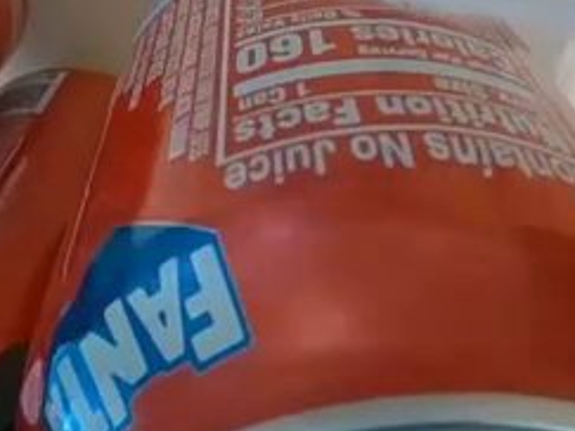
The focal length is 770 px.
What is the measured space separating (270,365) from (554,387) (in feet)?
0.07

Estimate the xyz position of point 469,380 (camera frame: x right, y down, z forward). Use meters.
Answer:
(0.013, 0.012, 0.054)

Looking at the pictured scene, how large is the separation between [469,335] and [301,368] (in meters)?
0.01

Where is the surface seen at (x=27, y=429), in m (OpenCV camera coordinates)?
(-0.023, 0.019, 0.068)

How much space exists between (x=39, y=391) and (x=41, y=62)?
146mm

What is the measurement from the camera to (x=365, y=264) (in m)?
0.06

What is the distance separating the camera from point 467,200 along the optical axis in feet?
0.20

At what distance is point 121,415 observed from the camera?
0.197ft

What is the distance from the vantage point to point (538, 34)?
18.7 cm

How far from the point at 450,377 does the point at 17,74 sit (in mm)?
171

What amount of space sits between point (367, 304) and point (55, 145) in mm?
118

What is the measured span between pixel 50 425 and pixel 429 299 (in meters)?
0.03

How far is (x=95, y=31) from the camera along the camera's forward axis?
192mm

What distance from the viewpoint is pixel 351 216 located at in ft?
0.20

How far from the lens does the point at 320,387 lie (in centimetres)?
5.5

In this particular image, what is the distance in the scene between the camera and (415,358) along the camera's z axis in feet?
0.18

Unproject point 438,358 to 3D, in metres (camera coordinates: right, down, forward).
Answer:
(0.011, 0.010, 0.055)

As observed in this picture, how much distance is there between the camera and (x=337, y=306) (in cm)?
5.6
